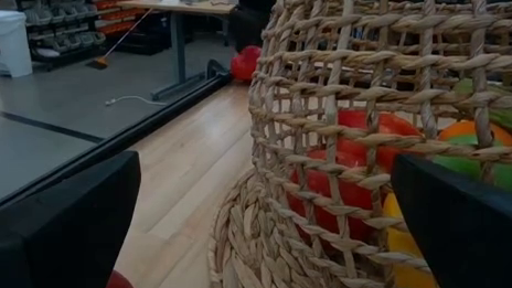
- Am I, at my fingertips, closer than 0.064m to the basket at (391, 40)? Reply YES or NO.
= NO.
